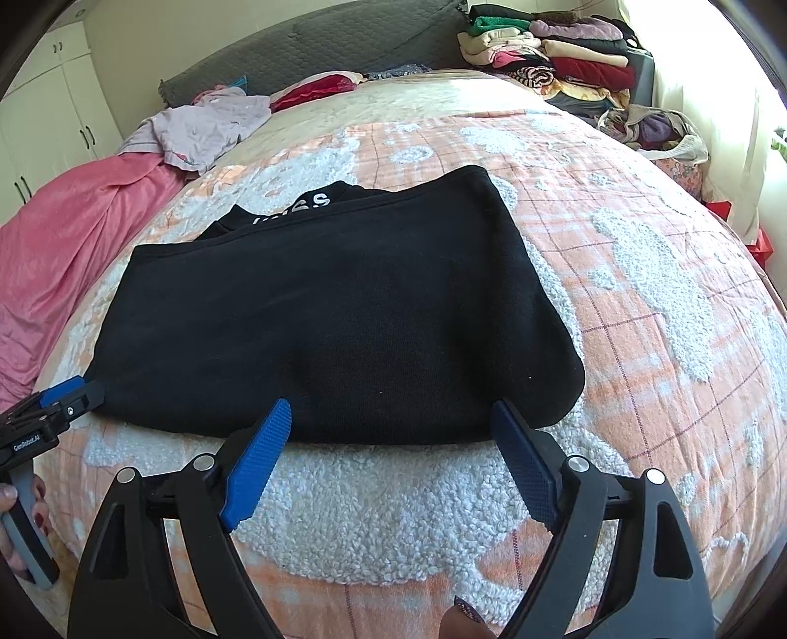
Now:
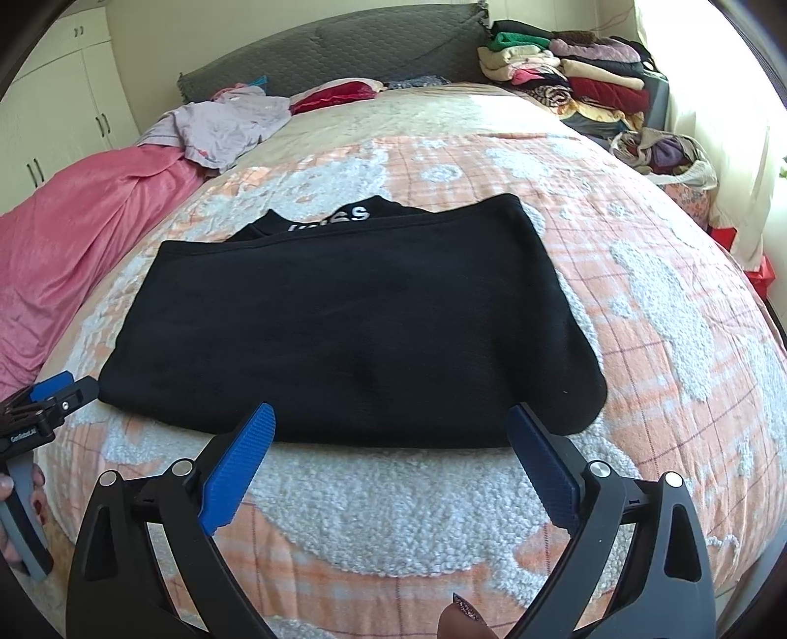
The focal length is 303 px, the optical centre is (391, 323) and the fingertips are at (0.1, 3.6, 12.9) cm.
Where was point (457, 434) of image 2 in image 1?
[404, 428]
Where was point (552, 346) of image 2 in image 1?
[517, 325]
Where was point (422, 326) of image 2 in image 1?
[369, 310]
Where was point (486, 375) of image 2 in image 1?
[439, 360]
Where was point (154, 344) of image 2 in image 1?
[123, 348]
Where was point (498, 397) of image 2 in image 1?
[451, 384]
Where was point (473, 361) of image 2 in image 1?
[424, 345]
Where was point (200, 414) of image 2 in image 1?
[161, 414]
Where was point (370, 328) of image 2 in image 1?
[315, 315]
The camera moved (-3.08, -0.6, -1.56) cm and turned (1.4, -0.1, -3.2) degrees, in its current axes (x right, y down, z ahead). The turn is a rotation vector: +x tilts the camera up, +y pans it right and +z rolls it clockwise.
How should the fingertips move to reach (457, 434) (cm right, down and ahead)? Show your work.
In image 1: (404, 428)
Lens distortion: too large to triangulate
Depth ≈ 14.7 cm
Right of the camera ≈ 3.5 cm
Down from the camera ≈ 5.8 cm
Offset = (right, down, depth) - fingertips = (3.5, 5.8, 14.7) - (0.1, 3.6, 12.9) = (3.4, 2.2, 1.8) cm
Between the fingers? no
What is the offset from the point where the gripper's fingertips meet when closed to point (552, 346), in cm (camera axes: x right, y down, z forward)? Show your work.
In image 1: (517, 325)
Lens distortion: too large to triangulate
Depth ≈ 15.6 cm
Right of the camera ≈ 9.2 cm
Down from the camera ≈ 1.4 cm
Offset = (right, down, depth) - fingertips = (9.2, 1.4, 15.6) - (0.1, 3.6, 12.9) = (9.1, -2.2, 2.7) cm
Between the fingers? no
